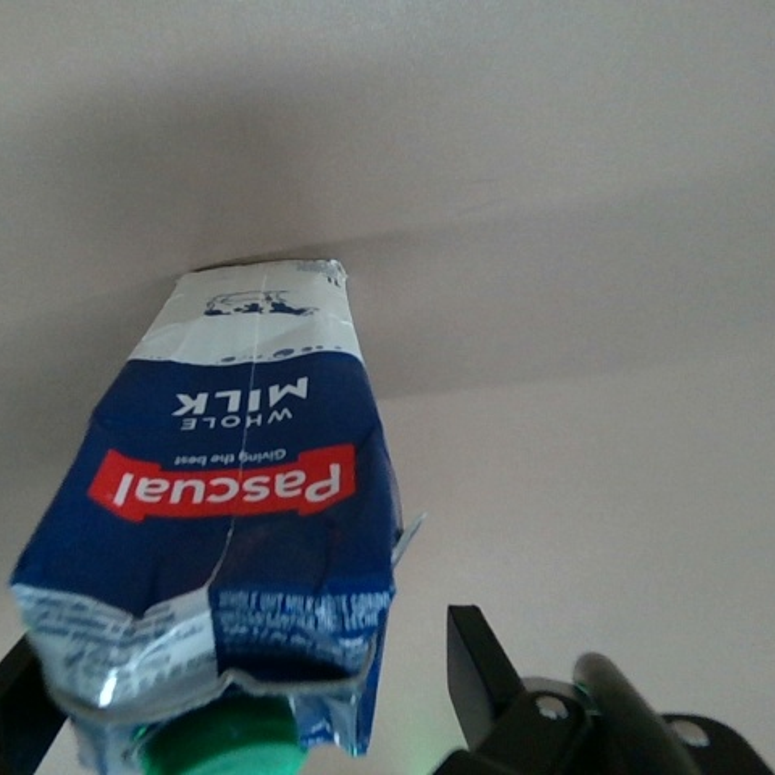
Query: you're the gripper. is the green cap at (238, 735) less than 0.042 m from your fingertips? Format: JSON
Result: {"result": false}
